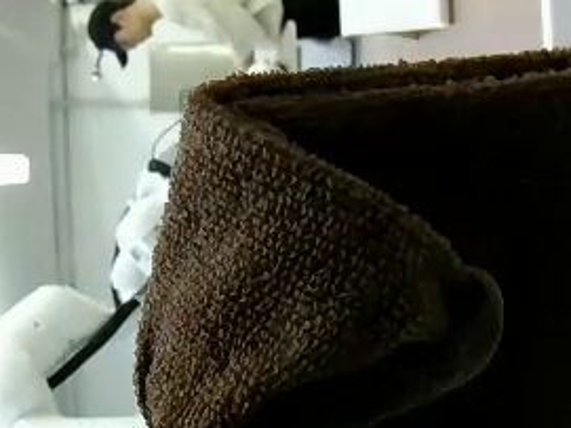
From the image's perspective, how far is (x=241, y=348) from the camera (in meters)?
0.116

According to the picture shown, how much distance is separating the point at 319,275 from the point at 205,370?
0.024m

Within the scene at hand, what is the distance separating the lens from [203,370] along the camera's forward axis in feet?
0.391

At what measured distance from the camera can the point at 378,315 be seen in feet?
0.365

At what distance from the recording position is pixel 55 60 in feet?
18.694

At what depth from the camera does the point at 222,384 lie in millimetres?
117

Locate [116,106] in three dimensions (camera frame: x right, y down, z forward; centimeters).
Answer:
(-133.3, -87.0, 599.1)

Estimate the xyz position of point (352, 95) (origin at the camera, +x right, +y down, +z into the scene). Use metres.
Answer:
(0.011, -0.019, 0.121)

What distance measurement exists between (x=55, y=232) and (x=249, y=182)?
5.726 m

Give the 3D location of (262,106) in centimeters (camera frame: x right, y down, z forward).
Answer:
(-0.3, -1.7, 12.2)

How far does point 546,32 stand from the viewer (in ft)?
1.317

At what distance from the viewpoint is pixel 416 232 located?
0.365 ft

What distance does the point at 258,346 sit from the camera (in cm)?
11.5

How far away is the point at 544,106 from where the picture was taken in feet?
0.400

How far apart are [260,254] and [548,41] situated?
34.0cm
